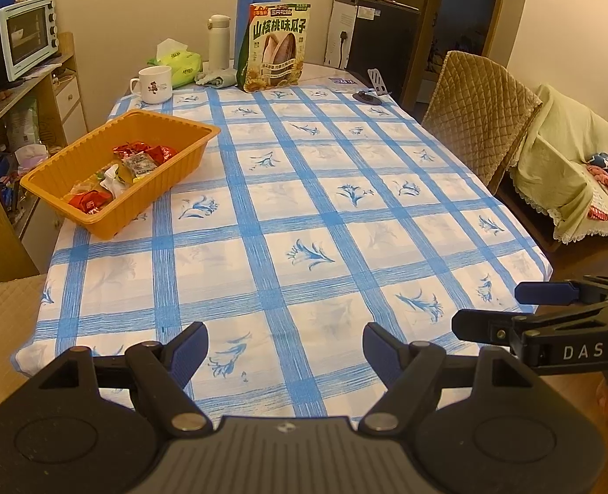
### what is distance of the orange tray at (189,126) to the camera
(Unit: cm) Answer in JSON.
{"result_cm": 50.4}

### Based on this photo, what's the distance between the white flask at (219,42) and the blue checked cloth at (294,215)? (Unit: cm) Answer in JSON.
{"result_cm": 74.6}

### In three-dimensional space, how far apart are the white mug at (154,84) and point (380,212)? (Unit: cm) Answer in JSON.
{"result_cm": 60.0}

